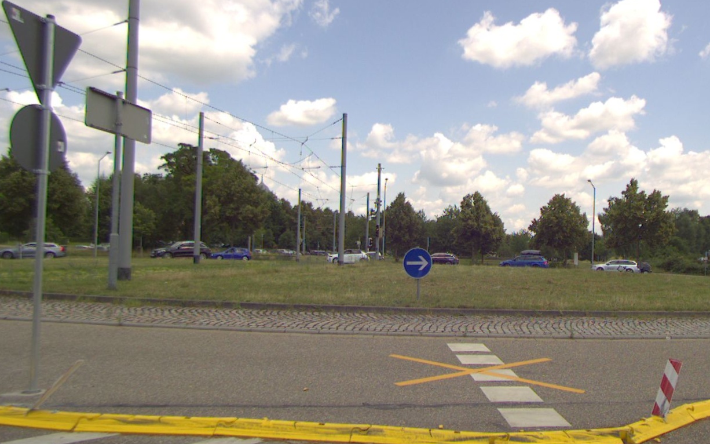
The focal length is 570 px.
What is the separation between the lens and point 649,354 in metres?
6.75

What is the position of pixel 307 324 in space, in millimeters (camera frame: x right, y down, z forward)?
(-677, 1449, 8521)

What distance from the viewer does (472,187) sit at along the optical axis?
72649 mm

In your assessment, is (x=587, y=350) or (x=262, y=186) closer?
(x=587, y=350)

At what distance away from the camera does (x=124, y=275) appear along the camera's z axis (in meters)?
16.2

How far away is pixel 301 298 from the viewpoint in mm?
10557

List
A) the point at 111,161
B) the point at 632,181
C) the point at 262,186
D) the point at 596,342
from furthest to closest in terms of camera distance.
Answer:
1. the point at 262,186
2. the point at 632,181
3. the point at 111,161
4. the point at 596,342

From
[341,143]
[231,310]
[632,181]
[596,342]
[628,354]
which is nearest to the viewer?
[628,354]

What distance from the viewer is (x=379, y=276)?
51.9 ft

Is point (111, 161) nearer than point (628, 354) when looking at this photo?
No

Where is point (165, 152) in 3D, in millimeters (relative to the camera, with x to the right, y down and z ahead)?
(-23006, -8102, 74542)

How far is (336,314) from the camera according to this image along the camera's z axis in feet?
30.7

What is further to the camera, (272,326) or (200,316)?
(200,316)

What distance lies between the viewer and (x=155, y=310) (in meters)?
9.78

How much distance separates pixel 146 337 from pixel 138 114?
295 inches

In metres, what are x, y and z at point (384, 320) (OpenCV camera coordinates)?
(0.48, 1.47, 8.86)

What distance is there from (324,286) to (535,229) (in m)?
59.1

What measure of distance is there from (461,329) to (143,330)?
4450 millimetres

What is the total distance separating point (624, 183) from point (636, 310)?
58.5m

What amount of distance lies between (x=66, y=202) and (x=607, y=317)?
193 ft

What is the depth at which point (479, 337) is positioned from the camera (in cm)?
776

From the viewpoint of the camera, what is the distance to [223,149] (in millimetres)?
76029

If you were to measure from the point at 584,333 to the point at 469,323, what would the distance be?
173 cm
